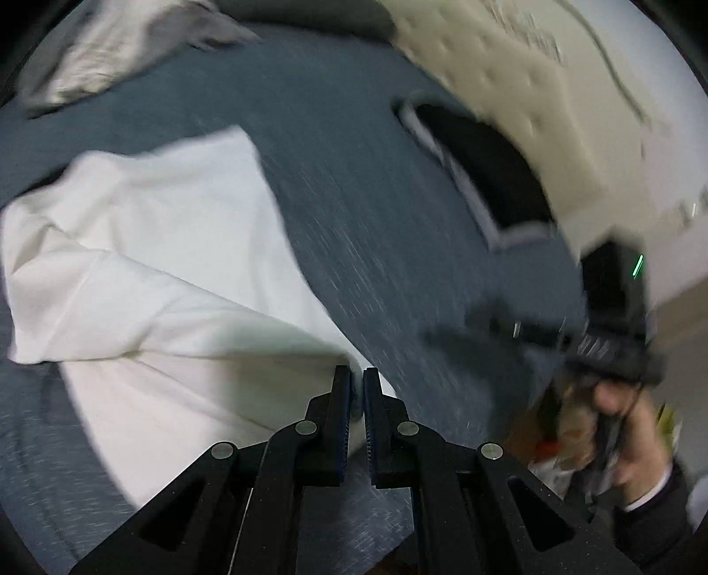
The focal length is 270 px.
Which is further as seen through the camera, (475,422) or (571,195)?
(571,195)

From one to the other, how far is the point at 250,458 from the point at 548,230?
59.5 cm

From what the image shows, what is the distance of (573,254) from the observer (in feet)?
1.846

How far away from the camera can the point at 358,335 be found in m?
0.257

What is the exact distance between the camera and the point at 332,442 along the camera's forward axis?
0.074 metres

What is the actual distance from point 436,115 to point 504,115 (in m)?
0.339

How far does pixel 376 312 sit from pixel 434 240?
15.0 centimetres

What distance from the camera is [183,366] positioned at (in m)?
0.169

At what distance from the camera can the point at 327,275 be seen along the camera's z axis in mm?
267

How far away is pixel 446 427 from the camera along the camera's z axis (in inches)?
10.08

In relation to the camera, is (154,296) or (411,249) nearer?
(154,296)

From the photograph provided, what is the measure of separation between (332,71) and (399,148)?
0.274 meters

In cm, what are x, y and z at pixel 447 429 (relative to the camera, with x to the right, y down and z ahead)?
(10.0, 13.5, 25.5)

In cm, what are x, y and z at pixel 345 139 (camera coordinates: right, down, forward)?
(-1.0, -24.7, 36.5)

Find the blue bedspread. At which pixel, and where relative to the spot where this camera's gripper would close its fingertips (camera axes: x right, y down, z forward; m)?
(354, 186), offset (0.004, -0.184, 0.203)

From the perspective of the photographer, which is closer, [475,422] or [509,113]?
[475,422]

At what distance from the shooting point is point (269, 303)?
22.0cm

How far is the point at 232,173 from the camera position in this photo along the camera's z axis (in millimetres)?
254

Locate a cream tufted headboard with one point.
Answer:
(531,89)

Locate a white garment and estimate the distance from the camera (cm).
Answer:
[146, 274], 15.3 cm
